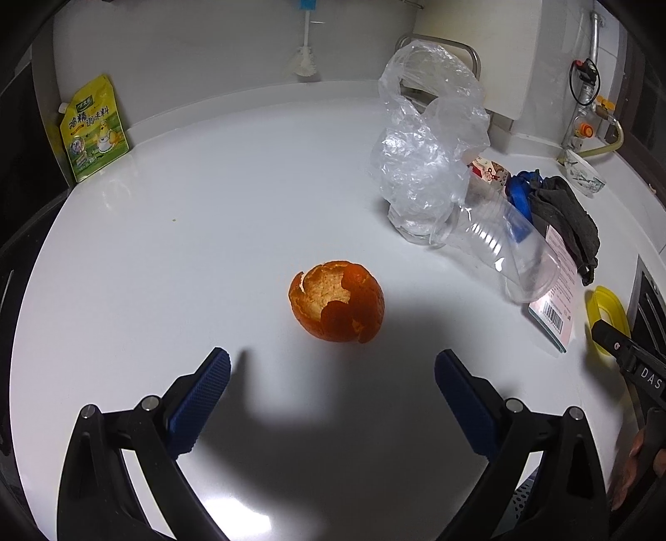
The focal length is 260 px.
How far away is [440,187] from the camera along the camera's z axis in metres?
0.14

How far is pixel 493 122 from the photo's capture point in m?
0.33

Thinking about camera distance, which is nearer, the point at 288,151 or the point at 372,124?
the point at 288,151

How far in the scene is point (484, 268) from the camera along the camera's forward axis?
0.17 m

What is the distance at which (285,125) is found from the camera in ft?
1.05

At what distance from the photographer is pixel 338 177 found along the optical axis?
0.23m

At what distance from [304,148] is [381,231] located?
15.8cm

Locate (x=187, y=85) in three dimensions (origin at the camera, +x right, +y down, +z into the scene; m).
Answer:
(-0.255, -0.339, 0.293)

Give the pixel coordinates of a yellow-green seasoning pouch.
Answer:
[94, 129]

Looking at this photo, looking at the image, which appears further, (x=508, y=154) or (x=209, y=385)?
(x=508, y=154)

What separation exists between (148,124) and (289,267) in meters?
0.43

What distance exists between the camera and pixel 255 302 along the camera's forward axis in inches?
5.80

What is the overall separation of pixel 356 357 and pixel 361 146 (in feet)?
0.82

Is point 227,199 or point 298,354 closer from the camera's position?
point 298,354

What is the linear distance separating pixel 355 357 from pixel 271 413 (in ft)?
0.17

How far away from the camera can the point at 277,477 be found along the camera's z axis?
9.1 centimetres

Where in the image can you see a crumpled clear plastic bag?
(425, 142)

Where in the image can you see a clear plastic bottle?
[500,250]

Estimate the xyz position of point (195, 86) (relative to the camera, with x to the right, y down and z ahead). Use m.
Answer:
(-0.242, -0.338, 0.303)

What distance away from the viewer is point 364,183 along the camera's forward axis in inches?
8.96

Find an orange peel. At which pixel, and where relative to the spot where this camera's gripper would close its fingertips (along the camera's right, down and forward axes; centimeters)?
(336,302), offset (0.2, -2.4, -1.3)
